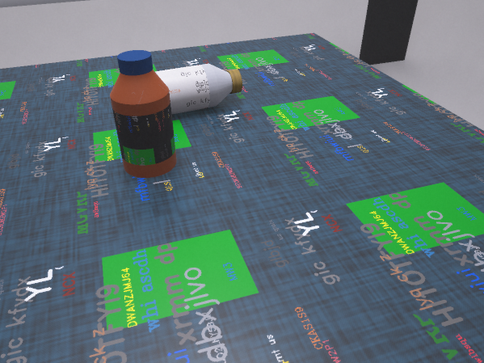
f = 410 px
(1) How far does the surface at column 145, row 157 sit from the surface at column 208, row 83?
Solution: 15.2 cm.
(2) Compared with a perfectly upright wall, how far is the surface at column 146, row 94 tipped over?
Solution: 33 deg.
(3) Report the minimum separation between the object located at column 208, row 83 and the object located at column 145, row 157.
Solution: 5.7 cm.
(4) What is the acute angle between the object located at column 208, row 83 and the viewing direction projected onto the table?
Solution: 67 deg.
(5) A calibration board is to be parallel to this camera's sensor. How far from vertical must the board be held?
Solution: 35 deg.
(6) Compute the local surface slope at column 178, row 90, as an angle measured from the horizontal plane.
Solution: 65 deg.
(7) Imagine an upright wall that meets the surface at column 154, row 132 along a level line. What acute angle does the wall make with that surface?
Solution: 0 deg.
